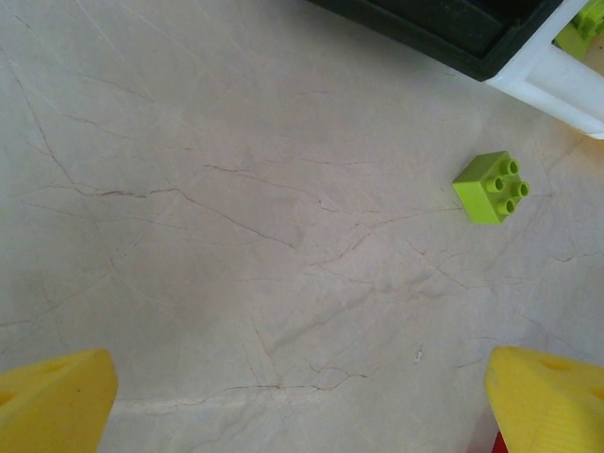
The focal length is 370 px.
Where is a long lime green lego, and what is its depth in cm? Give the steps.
Position in the image: (489, 188)
Endpoints: (467, 212), (517, 161)
Apparent span = √((517 - 467)² + (212 - 161)²) = 71 px
True span ≈ 4.0 cm
Depth = focal length · true span / apparent span = 370 · 4.0 / 71 = 20.8 cm
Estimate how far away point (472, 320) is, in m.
0.23
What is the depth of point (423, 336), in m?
0.22
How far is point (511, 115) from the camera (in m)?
0.24
